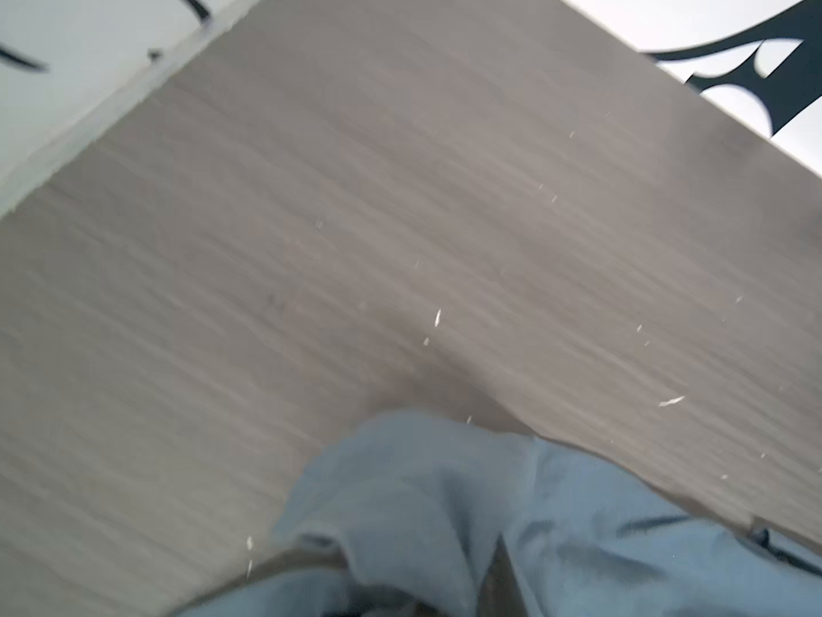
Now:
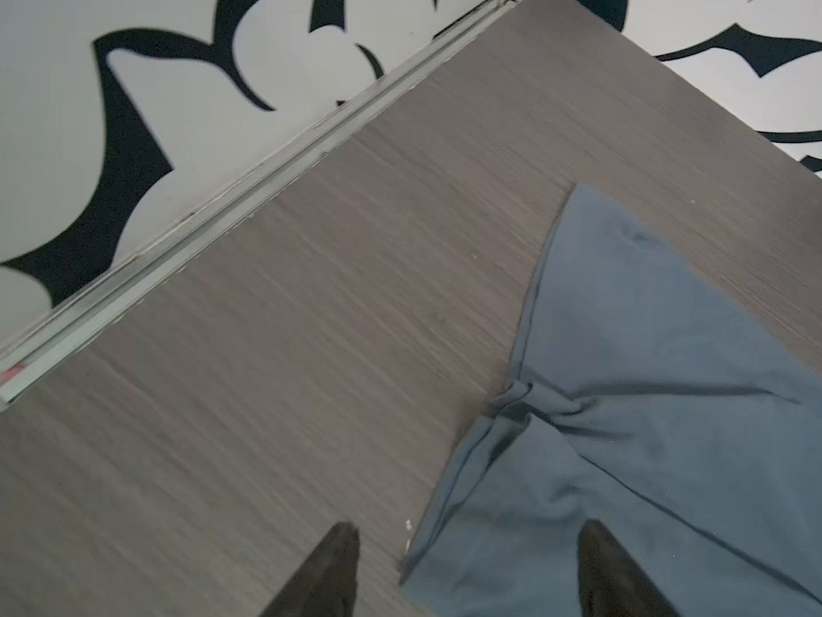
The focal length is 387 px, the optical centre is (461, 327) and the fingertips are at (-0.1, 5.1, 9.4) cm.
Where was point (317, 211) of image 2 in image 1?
[107, 192]
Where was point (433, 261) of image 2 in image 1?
[267, 235]
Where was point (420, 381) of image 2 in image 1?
[258, 379]
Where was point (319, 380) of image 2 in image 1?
[124, 398]
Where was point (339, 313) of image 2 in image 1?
[146, 314]
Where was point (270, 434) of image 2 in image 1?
[60, 474]
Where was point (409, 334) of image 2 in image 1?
[240, 326]
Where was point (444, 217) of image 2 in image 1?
[280, 181]
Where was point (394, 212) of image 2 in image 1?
[213, 181]
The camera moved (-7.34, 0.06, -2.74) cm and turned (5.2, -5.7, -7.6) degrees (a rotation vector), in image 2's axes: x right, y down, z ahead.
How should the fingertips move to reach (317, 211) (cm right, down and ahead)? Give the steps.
Same point in image 1: (107, 192)
Lens distortion: small
Corrected for the turn = (107, 192) rotated by (-5.2, 5.7, 7.6) degrees = (197, 201)
Parallax in x = 197 - 317 = -120 px
Pixels from centre = 197 - 461 = -264 px
Depth = (focal length * move right - pixels from centre * move ahead) / parallax = (387 * (-7.34) - (-264) * (-2.74)) / (-120) = (-2840.58 - 723.36) / (-120) = -3563.94 / (-120) = 29.7 cm
Right of the camera ≈ -11.1 cm
Down from the camera ≈ -8.3 cm
Offset = (right, down, depth) - fingertips = (-11.1, -8.3, 29.7) - (-0.1, 5.1, 9.4) = (-11.0, -13.4, 20.3) cm
Would the fingertips close on that exact spot? no
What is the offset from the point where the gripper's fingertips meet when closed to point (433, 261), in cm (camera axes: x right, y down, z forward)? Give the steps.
Same point in image 1: (267, 235)
Lens distortion: small
Corrected for the turn = (267, 235) rotated by (-5.2, 5.7, 7.6) degrees = (327, 254)
Parallax in x = 327 - 433 = -106 px
Pixels from centre = 327 - 461 = -134 px
Depth = (focal length * move right - pixels from centre * move ahead) / parallax = (387 * (-7.34) - (-134) * (-2.74)) / (-106) = (-2840.58 - 367.16) / (-106) = -3207.74 / (-106) = 30.3 cm
Right of the camera ≈ -2.2 cm
Down from the camera ≈ -4.8 cm
Offset = (right, down, depth) - fingertips = (-2.2, -4.8, 30.3) - (-0.1, 5.1, 9.4) = (-2.1, -9.9, 20.9) cm
Would the fingertips close on that exact spot? no
